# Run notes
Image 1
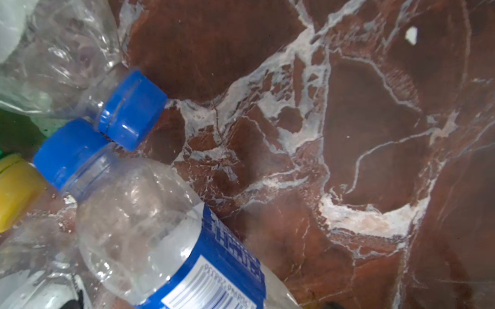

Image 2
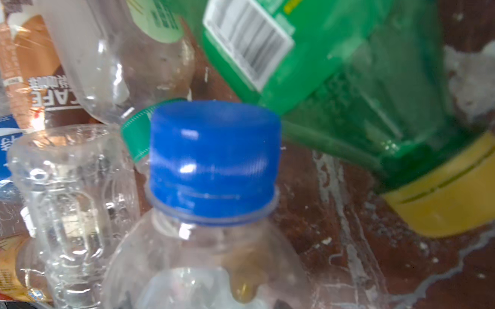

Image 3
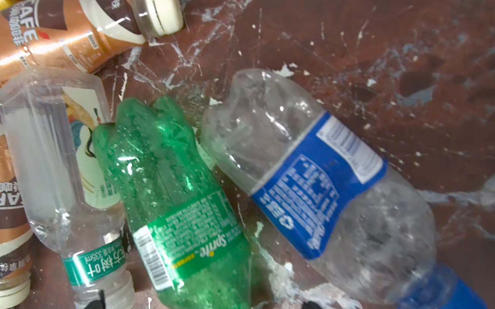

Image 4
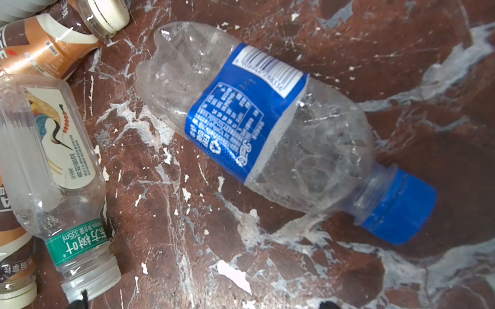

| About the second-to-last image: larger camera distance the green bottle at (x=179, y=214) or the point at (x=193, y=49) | point at (x=193, y=49) |
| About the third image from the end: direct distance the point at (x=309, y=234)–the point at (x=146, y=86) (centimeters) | 11 |
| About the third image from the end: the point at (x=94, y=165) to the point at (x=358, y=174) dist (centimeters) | 13 |
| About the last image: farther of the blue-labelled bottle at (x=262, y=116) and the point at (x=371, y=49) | point at (x=371, y=49) |
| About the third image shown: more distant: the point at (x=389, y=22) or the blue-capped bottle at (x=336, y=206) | point at (x=389, y=22) |
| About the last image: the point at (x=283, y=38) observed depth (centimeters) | 17 |
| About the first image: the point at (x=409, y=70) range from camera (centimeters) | 15 |
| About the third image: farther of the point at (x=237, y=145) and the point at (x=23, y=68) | point at (x=23, y=68) |
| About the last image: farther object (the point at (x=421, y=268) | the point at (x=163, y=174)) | point at (x=163, y=174) |
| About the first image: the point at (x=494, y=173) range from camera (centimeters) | 17 |
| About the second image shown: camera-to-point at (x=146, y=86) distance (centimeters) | 12 |
